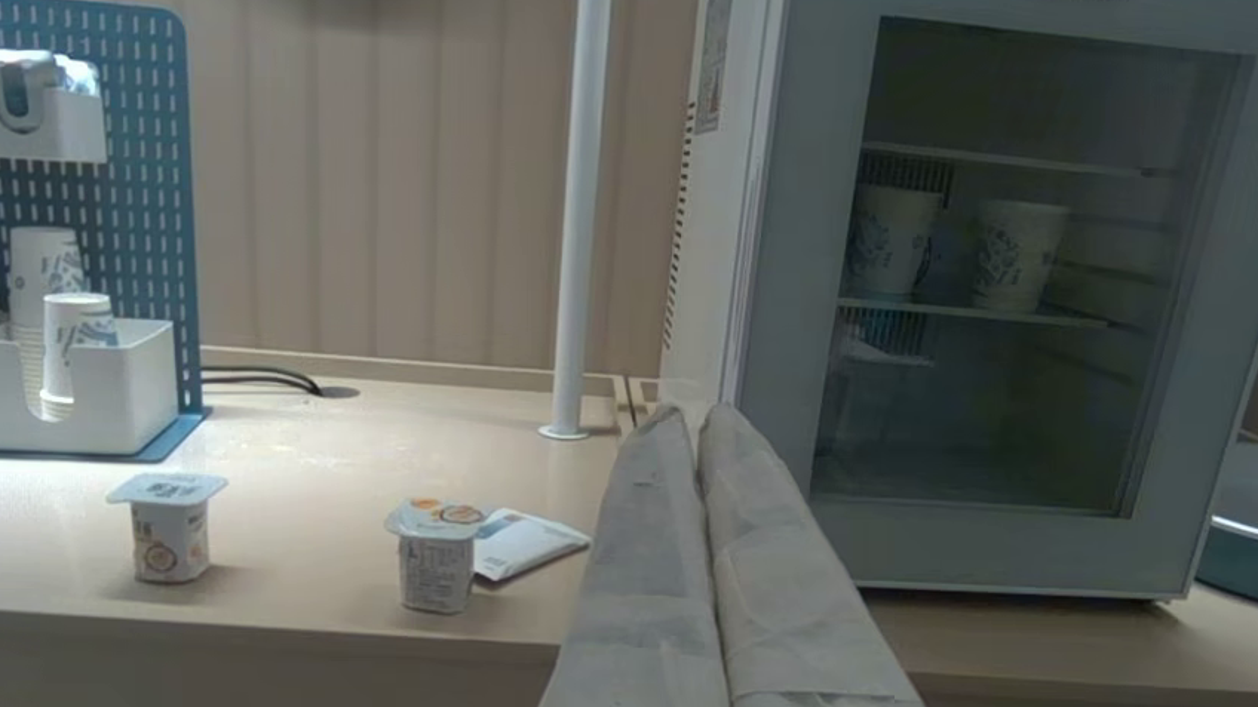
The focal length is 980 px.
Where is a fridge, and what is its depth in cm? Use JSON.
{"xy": [1114, 76], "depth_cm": 67.9}
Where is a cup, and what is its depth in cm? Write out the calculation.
Position in the image: (1015, 227)
Endpoints: (1010, 310), (1022, 202)
Span in pixels = √((1022 − 1010)² + (310 − 202)²) = 109 px
Actual span ≈ 8.6 cm
Distance = focal length × actual span ÷ span in pixels = 980 × 8.6 ÷ 109 = 77.3 cm
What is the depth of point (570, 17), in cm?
113.4
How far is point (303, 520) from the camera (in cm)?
78.0
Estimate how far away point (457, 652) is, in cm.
62.4
